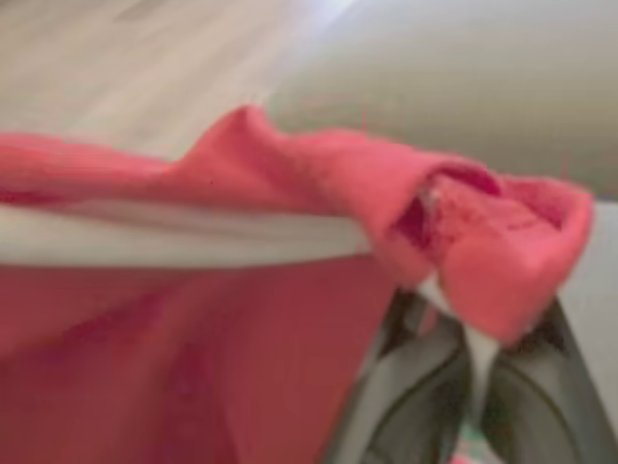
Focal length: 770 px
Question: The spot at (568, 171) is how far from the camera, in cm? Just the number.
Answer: 62.8

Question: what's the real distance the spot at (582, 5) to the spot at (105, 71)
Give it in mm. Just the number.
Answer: 1154

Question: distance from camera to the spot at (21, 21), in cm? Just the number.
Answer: 199.0

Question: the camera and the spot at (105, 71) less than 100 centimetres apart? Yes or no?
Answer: no

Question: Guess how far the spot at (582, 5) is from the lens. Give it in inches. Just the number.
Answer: 29.1

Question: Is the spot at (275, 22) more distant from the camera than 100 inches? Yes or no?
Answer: no

